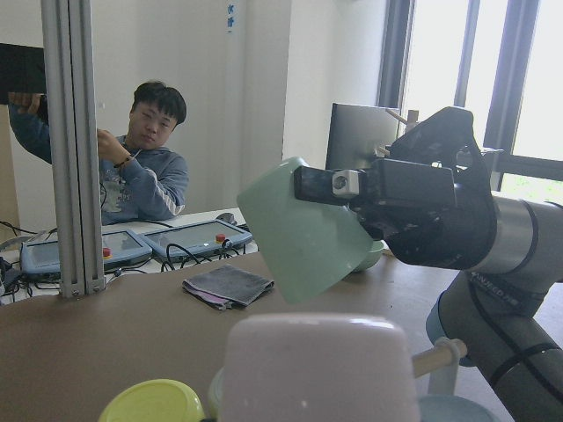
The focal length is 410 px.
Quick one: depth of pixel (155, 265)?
107.3 centimetres
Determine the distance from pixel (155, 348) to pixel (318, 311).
26.8 centimetres
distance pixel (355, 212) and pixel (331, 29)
256.2 centimetres
